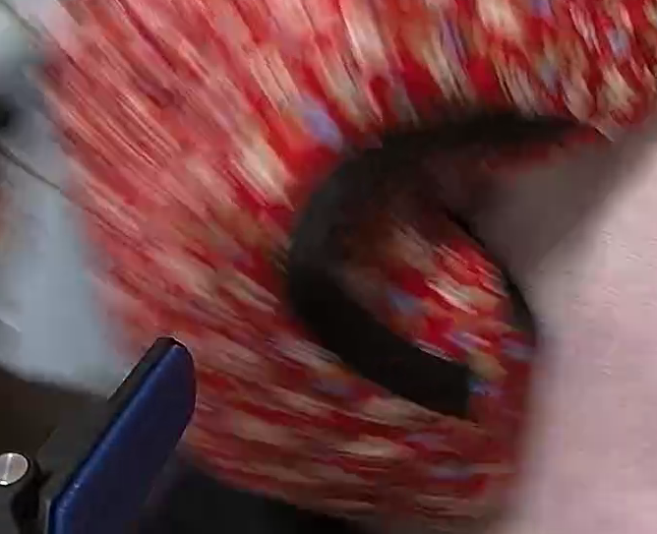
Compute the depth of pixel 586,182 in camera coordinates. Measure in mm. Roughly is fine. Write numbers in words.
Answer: one hundred eighty-five millimetres
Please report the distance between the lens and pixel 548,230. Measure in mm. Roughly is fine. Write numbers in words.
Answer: one hundred eighty-nine millimetres
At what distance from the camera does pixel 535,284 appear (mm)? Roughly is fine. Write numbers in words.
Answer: one hundred eighty-six millimetres
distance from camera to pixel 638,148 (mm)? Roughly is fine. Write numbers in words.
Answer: one hundred seventy-five millimetres
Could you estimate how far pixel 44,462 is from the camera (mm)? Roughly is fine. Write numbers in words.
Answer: seventy-nine millimetres
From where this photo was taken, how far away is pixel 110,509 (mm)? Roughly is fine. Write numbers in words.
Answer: eighty-two millimetres
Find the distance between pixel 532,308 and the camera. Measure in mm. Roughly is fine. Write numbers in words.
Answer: one hundred eighty-three millimetres
